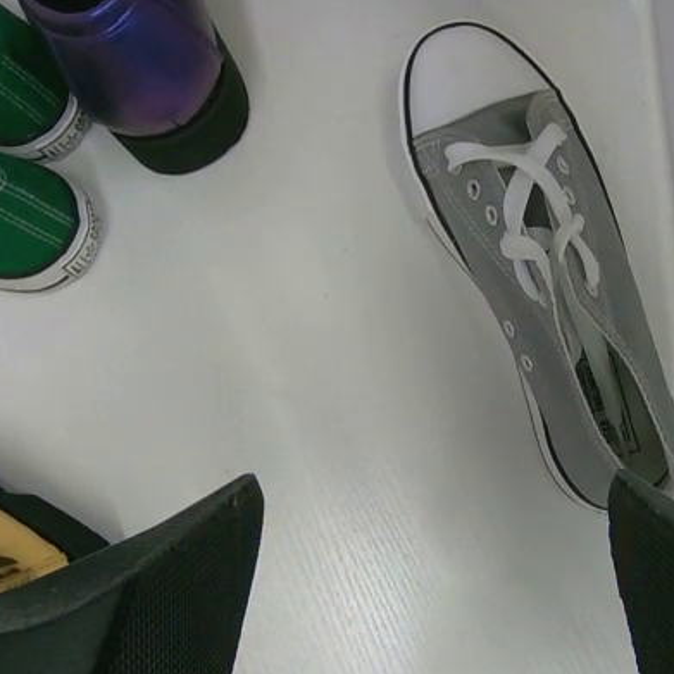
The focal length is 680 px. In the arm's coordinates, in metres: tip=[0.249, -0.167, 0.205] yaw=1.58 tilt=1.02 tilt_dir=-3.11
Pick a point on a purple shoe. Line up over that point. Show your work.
Purple shoe: pixel (145, 62)
Going straight down, the gripper lands at: (454, 491)
Offset right in the picture ≈ -0.128 m
Offset up in the picture ≈ 0.185 m
Picture right, in the arm's axes = (cos(yaw), sin(yaw)) = (cos(1.58), sin(1.58)) = (-0.009, 1.000)
Picture up, in the arm's axes = (-sin(yaw), cos(yaw)) = (-1.000, -0.009)
Move = offset right * picture right + offset up * picture up = -0.128 * (-0.009, 1.000) + 0.185 * (-1.000, -0.009) = (-0.184, -0.130) m
Goal = tip + move = (0.249, -0.167) + (-0.184, -0.130) = (0.065, -0.297) m
Distance to move = sqrt((-0.184)^2 + (-0.130)^2) = 0.225 m
Lined up before the move (within 0.02 m)? 0.225 >= 0.02, so no
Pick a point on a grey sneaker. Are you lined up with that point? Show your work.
Grey sneaker: pixel (521, 211)
Going straight down, the gripper lands at: (454, 491)
Offset right in the picture ≈ 0.031 m
Offset up in the picture ≈ 0.113 m
Picture right, in the arm's axes = (cos(yaw), sin(yaw)) = (cos(1.58), sin(1.58)) = (-0.009, 1.000)
Picture up, in the arm's axes = (-sin(yaw), cos(yaw)) = (-1.000, -0.009)
Move = offset right * picture right + offset up * picture up = 0.031 * (-0.009, 1.000) + 0.113 * (-1.000, -0.009) = (-0.113, 0.030) m
Goal = tip + move = (0.249, -0.167) + (-0.113, 0.030) = (0.136, -0.137) m
Distance to move = sqrt((-0.113)^2 + 0.030^2) = 0.117 m
Lined up (within 0.02 m)? 0.117 >= 0.02, so no
